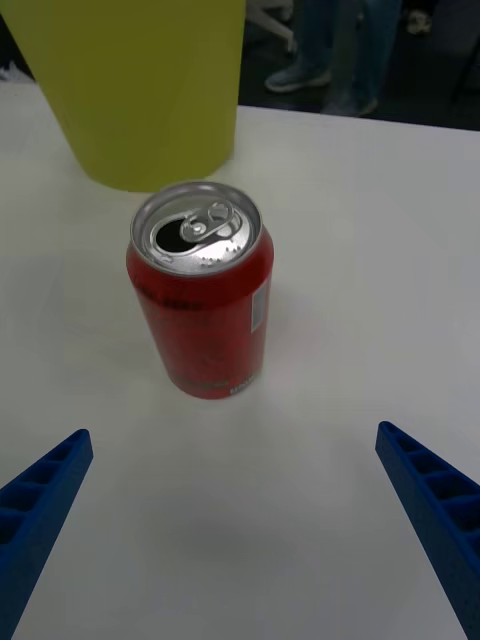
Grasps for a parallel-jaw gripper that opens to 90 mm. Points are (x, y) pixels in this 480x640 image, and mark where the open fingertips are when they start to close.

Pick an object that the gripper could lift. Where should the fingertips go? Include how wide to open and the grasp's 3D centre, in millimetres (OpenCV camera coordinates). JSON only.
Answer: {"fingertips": [[113, 290], [293, 267]], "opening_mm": 84, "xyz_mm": [-15, -20, 182]}

